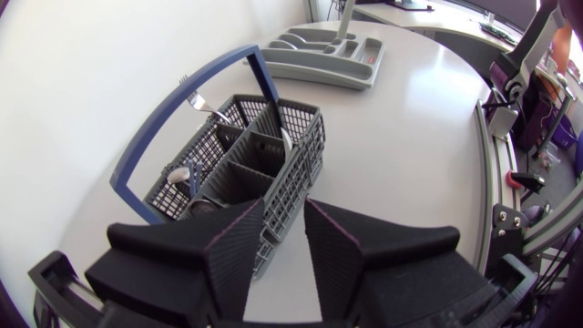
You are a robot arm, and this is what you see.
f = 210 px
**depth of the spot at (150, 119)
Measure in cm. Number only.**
14.0

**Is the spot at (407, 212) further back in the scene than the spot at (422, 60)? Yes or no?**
No.

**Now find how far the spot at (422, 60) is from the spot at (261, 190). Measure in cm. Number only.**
61.4

